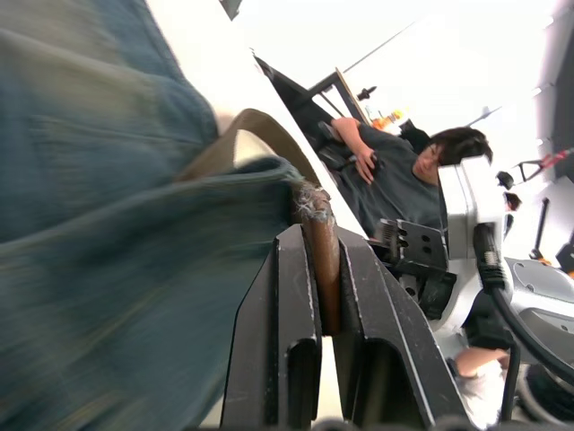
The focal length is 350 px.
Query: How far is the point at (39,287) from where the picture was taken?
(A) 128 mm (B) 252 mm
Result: (A)
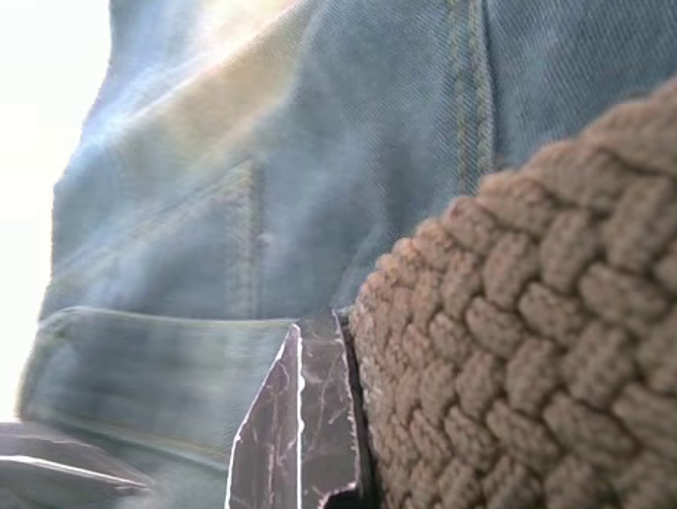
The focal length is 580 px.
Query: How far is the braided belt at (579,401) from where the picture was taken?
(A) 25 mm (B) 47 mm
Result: (B)
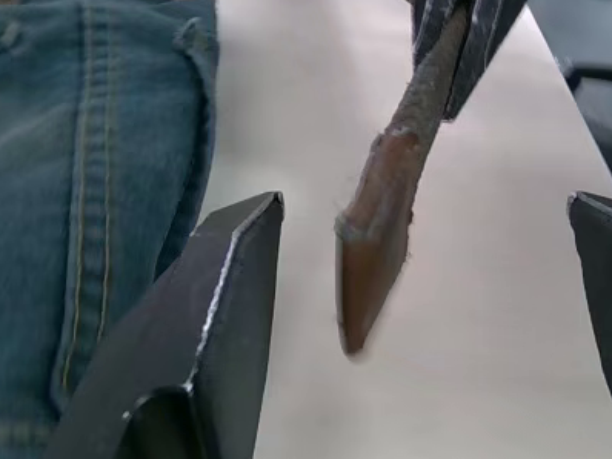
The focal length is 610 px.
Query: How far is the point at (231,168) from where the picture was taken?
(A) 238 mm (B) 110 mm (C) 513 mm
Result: (A)
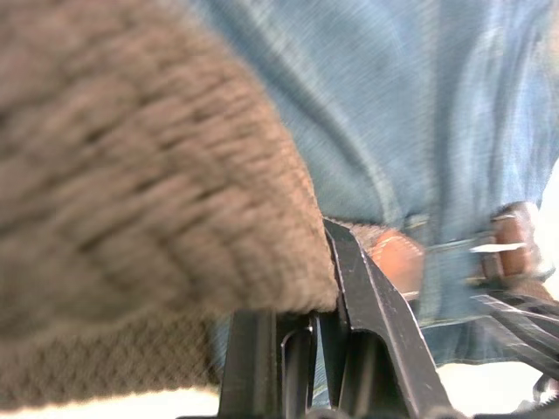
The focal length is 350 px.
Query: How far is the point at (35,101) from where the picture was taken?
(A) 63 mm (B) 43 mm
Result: (A)
